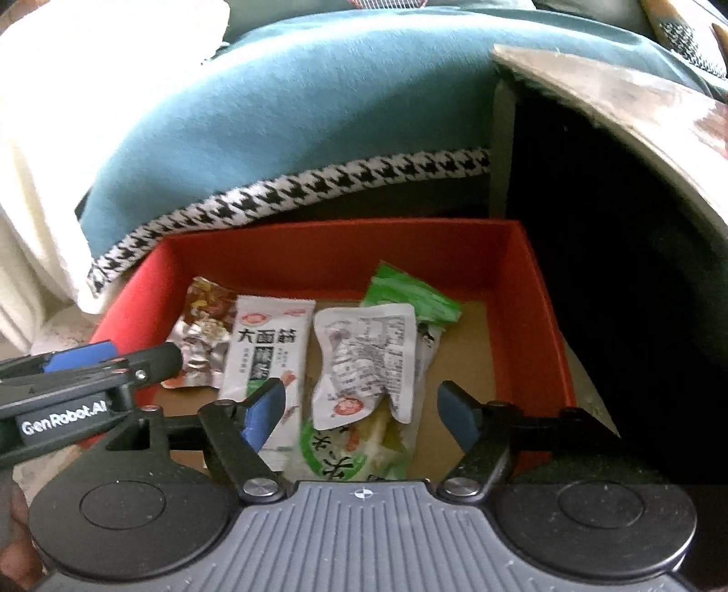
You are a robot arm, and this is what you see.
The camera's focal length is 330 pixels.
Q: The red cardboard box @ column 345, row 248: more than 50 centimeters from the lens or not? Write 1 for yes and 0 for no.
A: 0
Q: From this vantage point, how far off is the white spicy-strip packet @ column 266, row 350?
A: Somewhere near 22.6 centimeters.
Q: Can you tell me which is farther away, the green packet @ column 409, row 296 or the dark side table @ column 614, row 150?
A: The green packet sits farther back.
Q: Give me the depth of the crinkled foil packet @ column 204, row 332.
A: Close to 23.3 centimeters.
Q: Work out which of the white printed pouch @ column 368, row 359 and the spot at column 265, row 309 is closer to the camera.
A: The white printed pouch @ column 368, row 359 is closer.
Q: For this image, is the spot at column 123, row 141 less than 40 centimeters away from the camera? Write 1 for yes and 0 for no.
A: 1
